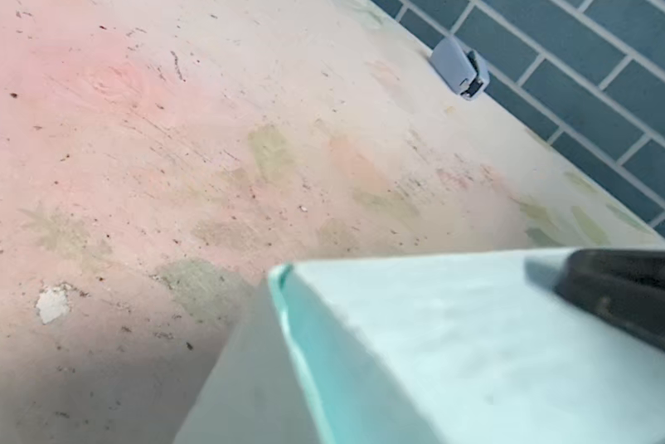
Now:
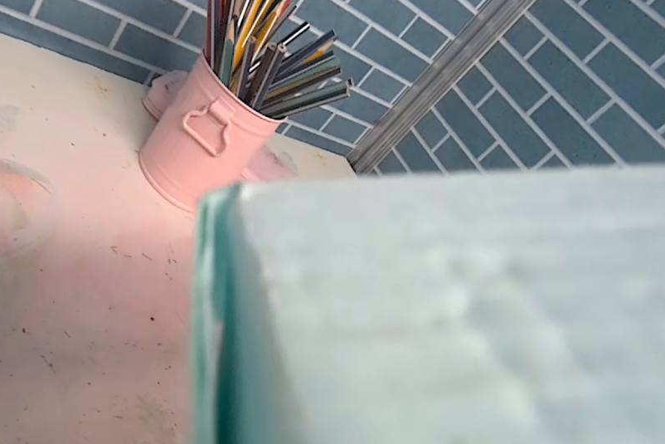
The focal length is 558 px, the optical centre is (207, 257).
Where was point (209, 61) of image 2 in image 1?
out of view
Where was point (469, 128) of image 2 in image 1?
out of view
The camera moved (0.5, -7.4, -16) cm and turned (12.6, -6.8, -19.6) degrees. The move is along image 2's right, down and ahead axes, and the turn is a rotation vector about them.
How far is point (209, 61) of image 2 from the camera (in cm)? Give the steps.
Same point in image 1: out of view, so can't triangulate
Estimated depth ≈ 47.7 cm
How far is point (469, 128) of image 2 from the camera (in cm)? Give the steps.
Same point in image 1: out of view, so can't triangulate
Estimated depth ≈ 84.0 cm
